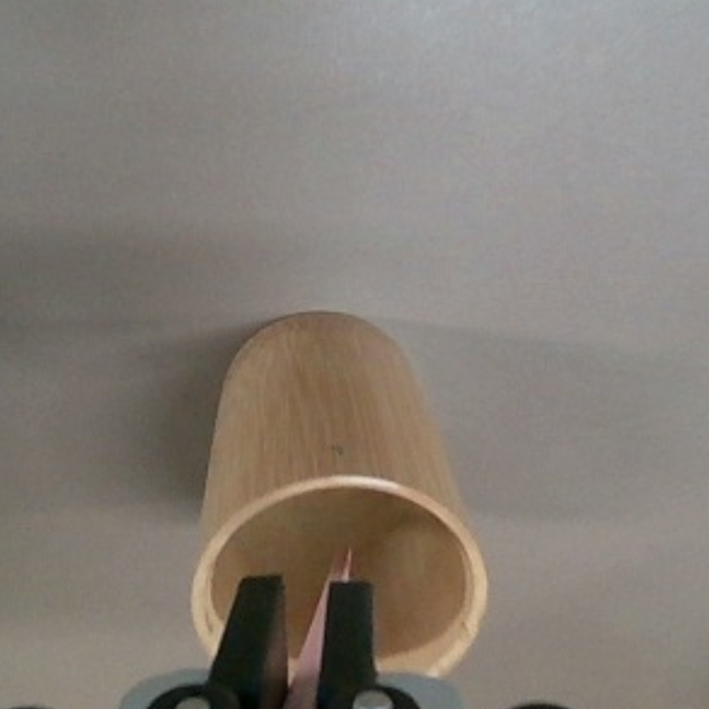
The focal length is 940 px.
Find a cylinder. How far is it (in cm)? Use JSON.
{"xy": [327, 463], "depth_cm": 25.7}
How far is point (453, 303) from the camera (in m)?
0.366
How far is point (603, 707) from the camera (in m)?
0.439
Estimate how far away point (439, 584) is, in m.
0.285
